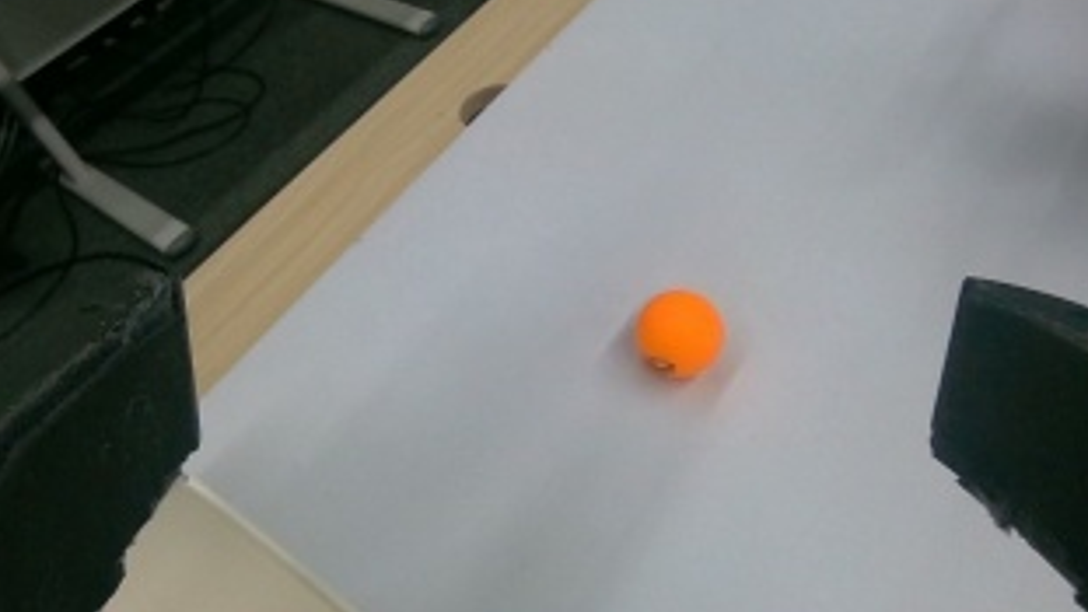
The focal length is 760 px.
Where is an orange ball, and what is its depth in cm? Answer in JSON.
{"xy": [680, 323], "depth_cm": 34.2}
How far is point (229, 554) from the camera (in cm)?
35.0
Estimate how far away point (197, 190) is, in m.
1.566
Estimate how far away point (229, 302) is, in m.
0.472
